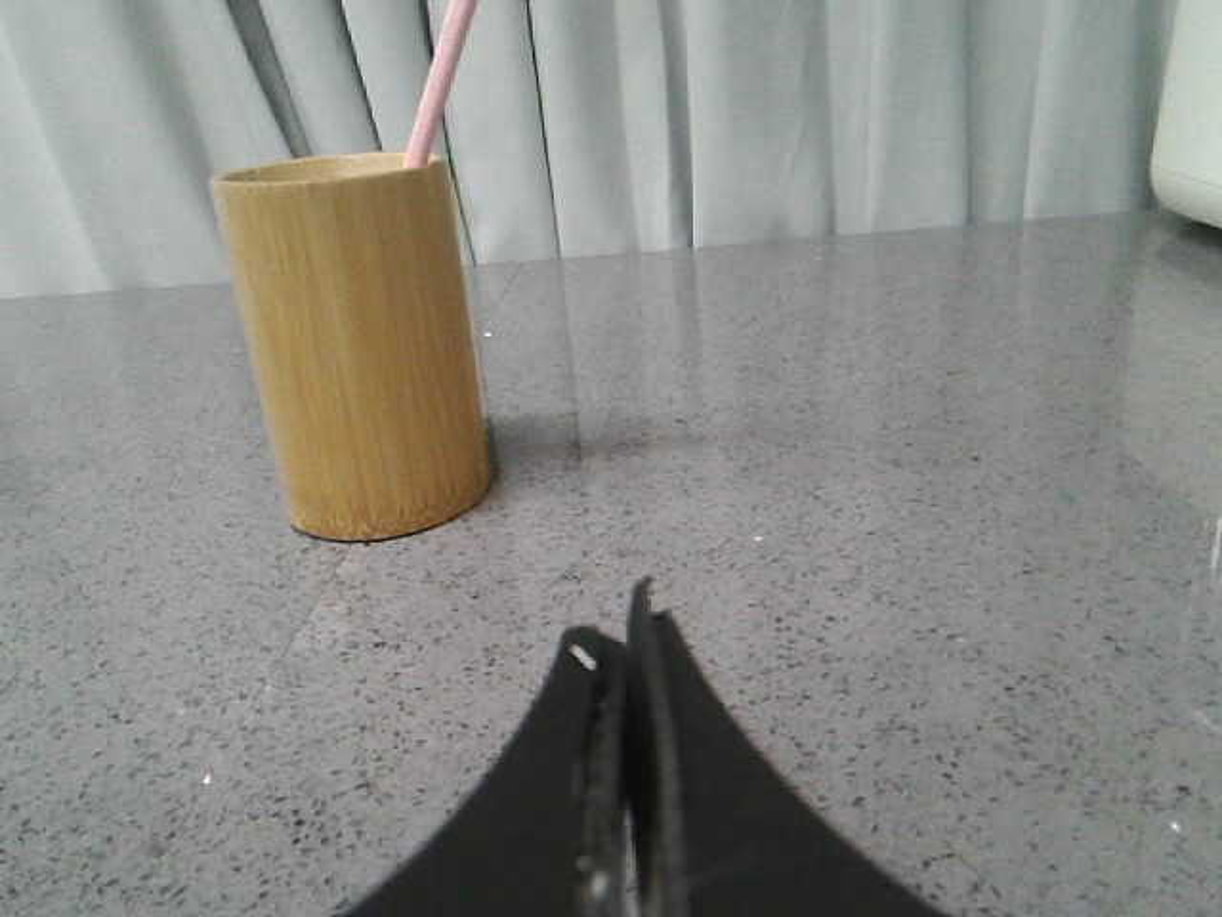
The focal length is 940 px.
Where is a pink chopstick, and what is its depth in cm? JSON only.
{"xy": [451, 56], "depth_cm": 31.0}
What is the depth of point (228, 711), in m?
0.27
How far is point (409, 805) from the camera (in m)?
0.23
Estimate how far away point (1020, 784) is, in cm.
21.4
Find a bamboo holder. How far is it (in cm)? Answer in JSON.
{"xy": [340, 243], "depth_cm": 30.7}
